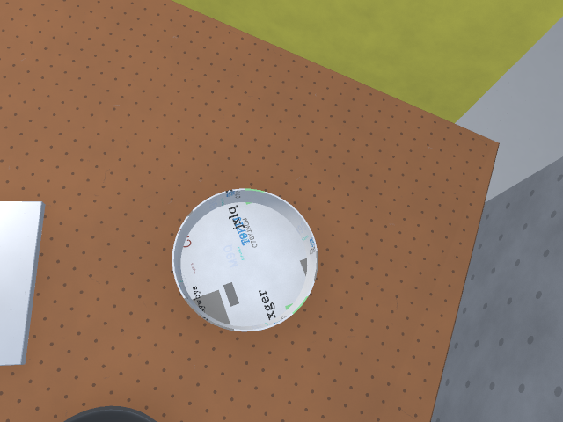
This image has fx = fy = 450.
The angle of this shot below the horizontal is 69 deg.
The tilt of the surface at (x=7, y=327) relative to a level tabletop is 0 deg.
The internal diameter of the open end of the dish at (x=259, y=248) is 12.3 centimetres.
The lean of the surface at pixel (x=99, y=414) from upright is 32 deg.
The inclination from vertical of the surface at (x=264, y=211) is 89 deg.
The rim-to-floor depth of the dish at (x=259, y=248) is 2.1 centimetres.
